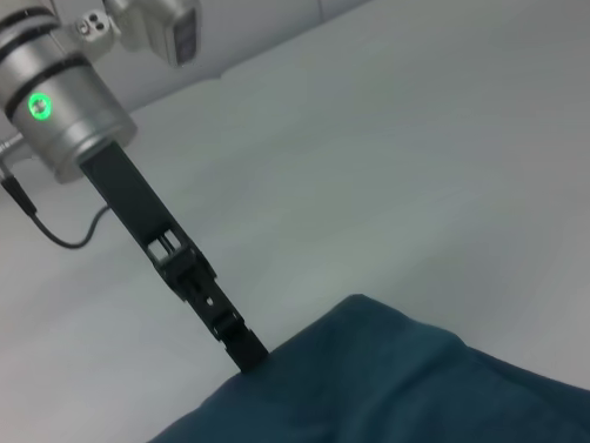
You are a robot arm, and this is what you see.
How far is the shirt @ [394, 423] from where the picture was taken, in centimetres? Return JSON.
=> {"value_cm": 41.7}
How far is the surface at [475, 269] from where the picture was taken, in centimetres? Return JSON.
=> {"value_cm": 54.0}
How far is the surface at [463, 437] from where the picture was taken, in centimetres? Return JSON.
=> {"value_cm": 40.2}
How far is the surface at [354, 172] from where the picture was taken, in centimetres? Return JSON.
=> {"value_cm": 71.2}
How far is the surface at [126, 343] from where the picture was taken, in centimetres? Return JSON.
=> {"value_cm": 55.3}
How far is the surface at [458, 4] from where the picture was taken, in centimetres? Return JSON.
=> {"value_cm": 107.8}
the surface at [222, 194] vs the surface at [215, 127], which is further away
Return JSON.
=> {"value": "surface at [215, 127]"}
